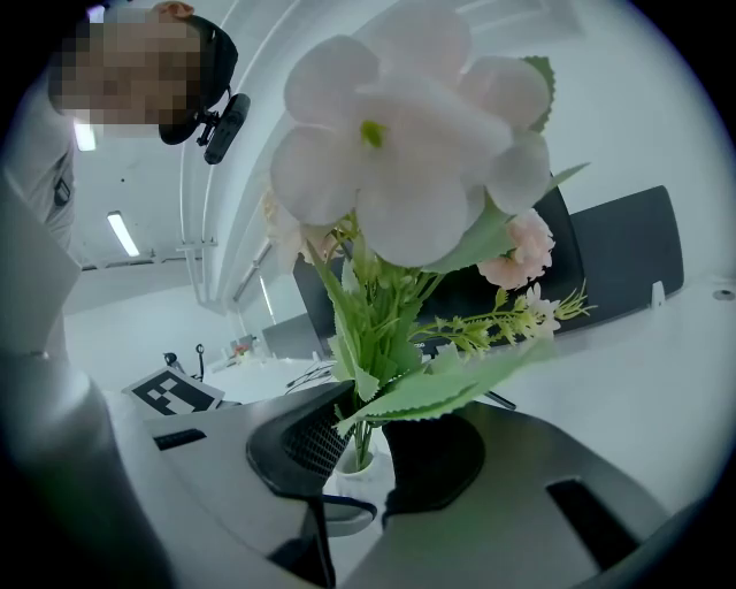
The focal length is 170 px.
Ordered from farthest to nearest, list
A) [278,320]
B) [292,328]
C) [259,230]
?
1. [278,320]
2. [259,230]
3. [292,328]

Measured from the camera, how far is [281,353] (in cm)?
105.7

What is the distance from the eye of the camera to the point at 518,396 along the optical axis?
0.203 m

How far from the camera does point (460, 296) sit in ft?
0.868

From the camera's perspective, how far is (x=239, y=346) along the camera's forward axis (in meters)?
1.420

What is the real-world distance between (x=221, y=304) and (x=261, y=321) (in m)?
1.628

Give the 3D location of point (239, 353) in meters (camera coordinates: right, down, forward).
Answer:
(-1.237, 0.587, 1.393)

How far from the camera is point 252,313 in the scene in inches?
83.56

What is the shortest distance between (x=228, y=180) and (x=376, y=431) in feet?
5.162

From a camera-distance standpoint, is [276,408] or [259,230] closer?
[276,408]

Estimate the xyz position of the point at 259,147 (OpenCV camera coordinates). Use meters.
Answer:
(-0.639, -0.848, 0.737)

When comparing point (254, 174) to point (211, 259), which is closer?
point (254, 174)

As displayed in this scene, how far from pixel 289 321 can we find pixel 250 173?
1007 millimetres

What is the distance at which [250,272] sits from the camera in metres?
1.812

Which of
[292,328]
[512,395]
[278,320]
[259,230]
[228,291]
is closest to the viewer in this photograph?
[512,395]

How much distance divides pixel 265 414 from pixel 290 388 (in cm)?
64.6

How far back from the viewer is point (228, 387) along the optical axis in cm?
76.0

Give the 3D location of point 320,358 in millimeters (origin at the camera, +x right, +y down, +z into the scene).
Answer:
(-231, 314, 785)

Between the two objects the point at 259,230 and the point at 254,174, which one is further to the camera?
the point at 259,230

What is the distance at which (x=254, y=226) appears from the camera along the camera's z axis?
124.4 centimetres

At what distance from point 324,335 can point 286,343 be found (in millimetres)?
636

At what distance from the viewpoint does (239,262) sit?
5.645 feet

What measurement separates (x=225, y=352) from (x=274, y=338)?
1.721 meters
